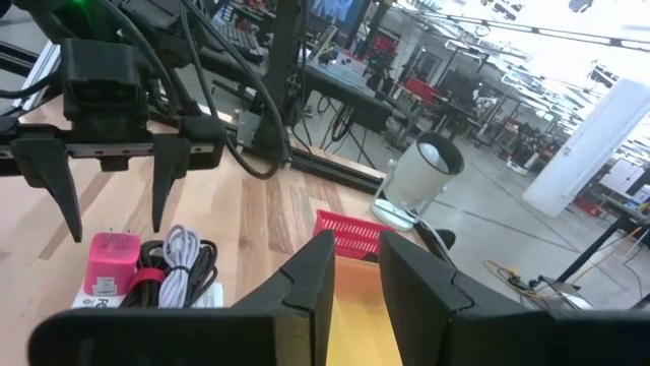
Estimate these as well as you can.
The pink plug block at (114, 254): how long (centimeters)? 5.0 cm
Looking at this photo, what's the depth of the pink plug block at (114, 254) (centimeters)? 25.7 cm
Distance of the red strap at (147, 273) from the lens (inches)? 10.6 in
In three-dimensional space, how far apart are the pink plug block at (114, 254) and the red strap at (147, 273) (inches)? 1.2 in
